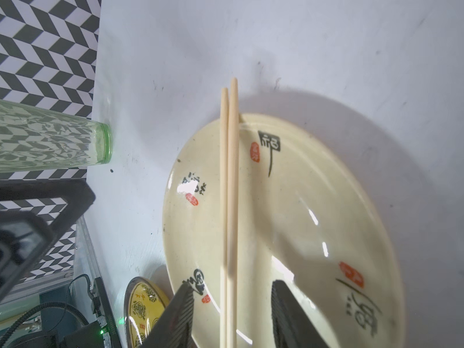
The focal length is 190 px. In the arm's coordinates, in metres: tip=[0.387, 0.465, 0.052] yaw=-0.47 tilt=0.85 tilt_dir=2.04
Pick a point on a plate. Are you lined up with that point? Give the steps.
Plate: pixel (303, 195)
Where the gripper would land if lowered vertically: (235, 284)
Gap right in the picture ≈ 0.030 m
Gap up in the picture ≈ 0.044 m
Picture right, in the arm's axes = (cos(yaw), sin(yaw)) = (cos(-0.47), sin(-0.47)) = (0.892, -0.453)
Picture up, in the arm's axes = (-sin(yaw), cos(yaw)) = (0.453, 0.892)
Move = gap right × picture right + gap up × picture up = 0.030 × (0.892, -0.453) + 0.044 × (0.453, 0.892) = (0.047, 0.026) m
Goal = tip + move = (0.387, 0.465) + (0.047, 0.026) = (0.434, 0.491) m
Length of the move = √(0.047² + 0.026²) = 0.054 m
Lined up (within 0.02 m)? 0.054 ≥ 0.02, so no
